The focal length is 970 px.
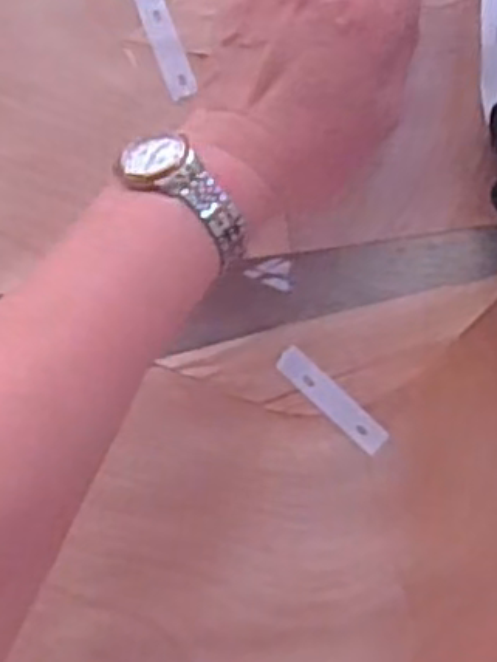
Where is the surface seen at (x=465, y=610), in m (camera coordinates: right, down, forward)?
(0.097, 0.127, 0.437)

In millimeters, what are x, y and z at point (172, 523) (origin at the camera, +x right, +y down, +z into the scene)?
(-36, 91, 446)

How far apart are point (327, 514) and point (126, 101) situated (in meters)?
0.21

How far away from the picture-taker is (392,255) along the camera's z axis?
1.492 feet

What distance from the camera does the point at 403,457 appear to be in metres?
0.44

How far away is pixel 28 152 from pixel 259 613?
0.793ft

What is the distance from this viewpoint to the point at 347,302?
454mm

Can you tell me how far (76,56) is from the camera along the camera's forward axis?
462 mm

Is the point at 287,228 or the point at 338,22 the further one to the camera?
the point at 287,228

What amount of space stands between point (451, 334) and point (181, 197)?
0.15 metres

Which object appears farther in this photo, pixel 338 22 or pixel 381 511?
pixel 381 511

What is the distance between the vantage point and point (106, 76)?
0.46 meters

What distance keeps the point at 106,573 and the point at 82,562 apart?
1.2 centimetres

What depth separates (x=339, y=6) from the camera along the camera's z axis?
38.7 cm

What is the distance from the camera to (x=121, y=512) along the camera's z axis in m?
0.45

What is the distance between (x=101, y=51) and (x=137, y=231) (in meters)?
0.14

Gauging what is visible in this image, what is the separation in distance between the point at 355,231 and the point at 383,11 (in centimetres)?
10.3

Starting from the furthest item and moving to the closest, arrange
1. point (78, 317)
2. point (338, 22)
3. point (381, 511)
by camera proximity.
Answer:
point (381, 511)
point (338, 22)
point (78, 317)

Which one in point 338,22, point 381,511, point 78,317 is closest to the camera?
point 78,317

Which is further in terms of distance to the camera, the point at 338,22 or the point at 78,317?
the point at 338,22

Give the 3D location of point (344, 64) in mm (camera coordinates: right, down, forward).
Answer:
(36, -103, 390)

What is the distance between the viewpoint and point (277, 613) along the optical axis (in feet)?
1.45

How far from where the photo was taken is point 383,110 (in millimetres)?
407
